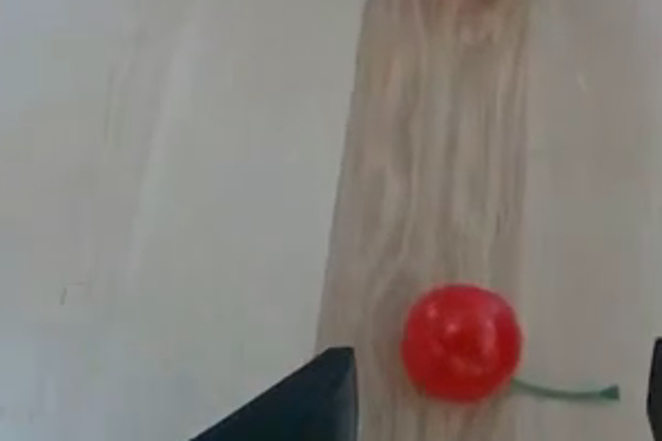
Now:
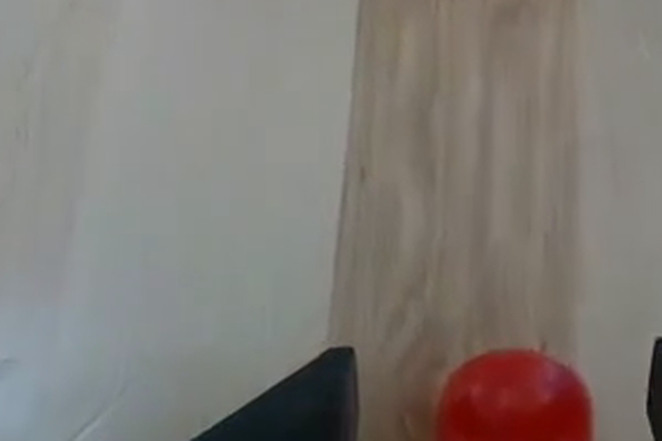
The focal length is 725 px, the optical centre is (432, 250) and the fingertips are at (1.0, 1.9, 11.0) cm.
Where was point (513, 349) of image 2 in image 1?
[463, 285]
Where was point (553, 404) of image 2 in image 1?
[492, 328]
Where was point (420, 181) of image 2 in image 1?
[400, 172]
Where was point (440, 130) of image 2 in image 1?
[417, 136]
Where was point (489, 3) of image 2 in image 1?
[460, 45]
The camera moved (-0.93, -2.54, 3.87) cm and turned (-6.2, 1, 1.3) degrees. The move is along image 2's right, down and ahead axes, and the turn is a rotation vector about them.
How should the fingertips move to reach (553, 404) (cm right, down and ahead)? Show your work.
Same point in image 1: (492, 328)
Lens distortion: small
Corrected for the turn = (492, 328) rotated by (6.2, -1, -1.3) degrees = (480, 248)
Disparity in y = 248 - 404 = -156 px
Pixels from centre = 248 - 250 = -2 px
Depth = (focal length * move down - pixels from centre * move ahead) / disparity = (725 * (-2.54) - (-2) * 3.87) / (-156) = (-1841.5 - (-7.74)) / (-156) = -1833.76 / (-156) = 11.8 cm
Right of the camera = (x - centre x) * depth / focal length = (553 - 432) * 11.8 / 725 = 2.0 cm
Down from the camera = (y - centre y) * depth / focal length = (404 - 250) * 11.8 / 725 = 2.5 cm
From the fingertips = (right, down, depth) - fingertips = (2.0, 2.5, 11.8) - (1.0, 1.9, 11.0) = (1.0, 0.6, 0.8) cm
Is that point where the fingertips would close? maybe
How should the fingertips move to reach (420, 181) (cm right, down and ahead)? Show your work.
Same point in image 1: (400, 172)
Lens distortion: small
Corrected for the turn = (400, 172) rotated by (6.2, -1, -1.3) degrees = (384, 92)
Disparity in y = 92 - 181 = -89 px
Pixels from centre = 92 - 250 = -158 px
Depth = (focal length * move down - pixels from centre * move ahead) / disparity = (725 * (-2.54) - (-158) * 3.87) / (-89) = (-1841.5 - (-611.46)) / (-89) = -1230.04 / (-89) = 13.8 cm
Right of the camera = (x - centre x) * depth / focal length = (420 - 432) * 13.8 / 725 = -0.2 cm
Down from the camera = (y - centre y) * depth / focal length = (181 - 250) * 13.8 / 725 = -1.3 cm
From the fingertips = (right, down, depth) - fingertips = (-0.2, -1.3, 13.8) - (1.0, 1.9, 11.0) = (-1.2, -3.2, 2.8) cm
Is that point where the fingertips would close? no
